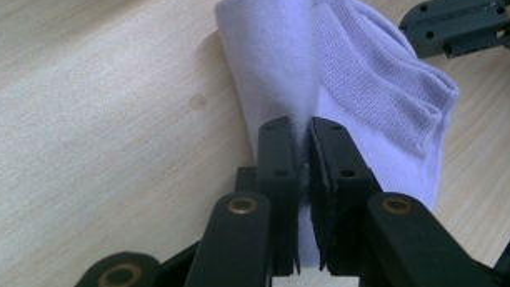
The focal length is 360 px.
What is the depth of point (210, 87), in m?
0.14
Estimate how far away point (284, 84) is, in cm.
9.9
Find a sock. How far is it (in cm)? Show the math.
Position in the image: (360, 84)
Endpoints: (224, 45), (450, 115)
Span in the image = √((450 − 224)² + (115 − 45)²) = 237 px
Actual span ≈ 8.0 cm
Distance = focal length × actual span / span in the image = 360 × 8.0 / 237 = 12.2 cm
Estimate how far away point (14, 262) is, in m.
0.11
